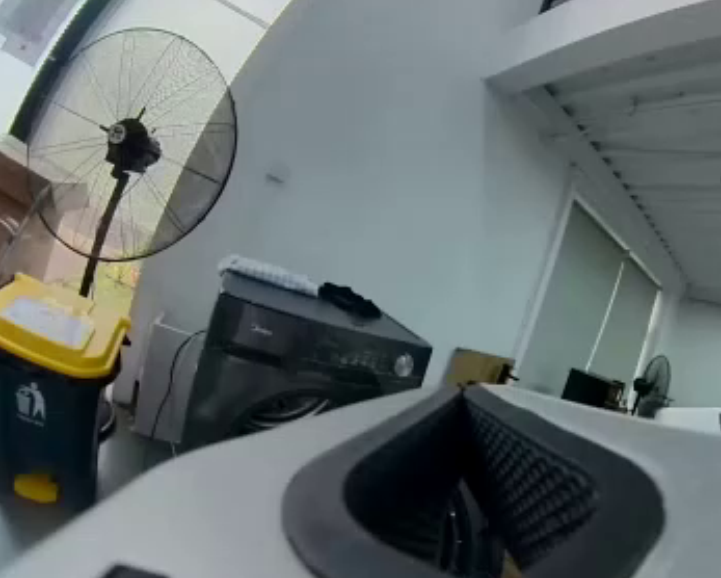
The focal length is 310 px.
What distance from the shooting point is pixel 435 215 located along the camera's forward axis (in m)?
1.69

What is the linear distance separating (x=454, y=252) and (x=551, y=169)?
1.12 metres

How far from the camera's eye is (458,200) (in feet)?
5.66

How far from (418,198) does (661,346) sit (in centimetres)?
525.6

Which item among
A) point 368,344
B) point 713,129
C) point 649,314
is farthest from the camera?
point 649,314

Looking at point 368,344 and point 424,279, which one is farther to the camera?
point 424,279

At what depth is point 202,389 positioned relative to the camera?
714 millimetres

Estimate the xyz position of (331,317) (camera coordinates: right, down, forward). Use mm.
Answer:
(-77, 74, 862)

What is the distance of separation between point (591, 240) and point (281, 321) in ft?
10.24

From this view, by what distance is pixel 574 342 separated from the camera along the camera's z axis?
2.80 metres

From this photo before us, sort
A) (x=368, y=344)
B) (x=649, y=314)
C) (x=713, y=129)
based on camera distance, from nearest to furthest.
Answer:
(x=368, y=344) → (x=713, y=129) → (x=649, y=314)

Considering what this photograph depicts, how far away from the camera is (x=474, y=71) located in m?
1.54

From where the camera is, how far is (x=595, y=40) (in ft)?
2.89

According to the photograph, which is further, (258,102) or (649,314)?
(649,314)

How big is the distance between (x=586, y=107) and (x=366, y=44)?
62.88 inches

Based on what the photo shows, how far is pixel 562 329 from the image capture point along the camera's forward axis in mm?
2654

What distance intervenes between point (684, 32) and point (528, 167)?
1338mm

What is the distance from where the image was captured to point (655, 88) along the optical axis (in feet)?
3.48

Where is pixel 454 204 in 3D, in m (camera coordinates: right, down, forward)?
(0.527, -0.486, 1.716)

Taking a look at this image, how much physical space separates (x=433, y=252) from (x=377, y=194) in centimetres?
47.2

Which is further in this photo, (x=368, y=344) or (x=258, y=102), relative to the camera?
(x=258, y=102)

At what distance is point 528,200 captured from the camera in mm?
1925

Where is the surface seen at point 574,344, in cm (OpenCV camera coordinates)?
(218.5, 67.1, 280.7)
